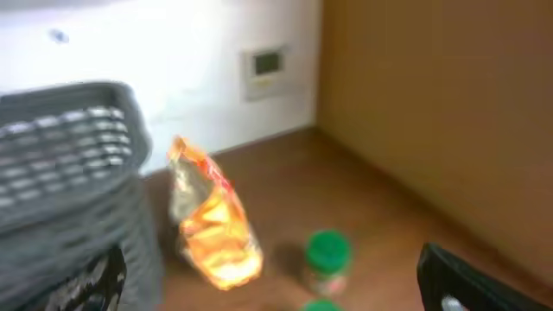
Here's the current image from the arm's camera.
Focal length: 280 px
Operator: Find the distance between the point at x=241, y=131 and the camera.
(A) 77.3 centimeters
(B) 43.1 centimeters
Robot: (A) 77.3 centimeters
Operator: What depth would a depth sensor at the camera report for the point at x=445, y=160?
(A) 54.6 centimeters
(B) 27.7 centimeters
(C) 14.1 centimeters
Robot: (A) 54.6 centimeters
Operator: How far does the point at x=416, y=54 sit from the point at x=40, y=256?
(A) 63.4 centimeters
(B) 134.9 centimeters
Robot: (A) 63.4 centimeters
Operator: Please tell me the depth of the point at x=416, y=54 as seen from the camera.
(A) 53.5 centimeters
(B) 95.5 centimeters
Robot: (A) 53.5 centimeters
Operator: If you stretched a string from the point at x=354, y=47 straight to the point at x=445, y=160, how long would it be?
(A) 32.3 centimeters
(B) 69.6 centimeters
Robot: (A) 32.3 centimeters
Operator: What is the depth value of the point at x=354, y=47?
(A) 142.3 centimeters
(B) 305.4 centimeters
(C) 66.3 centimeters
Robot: (C) 66.3 centimeters
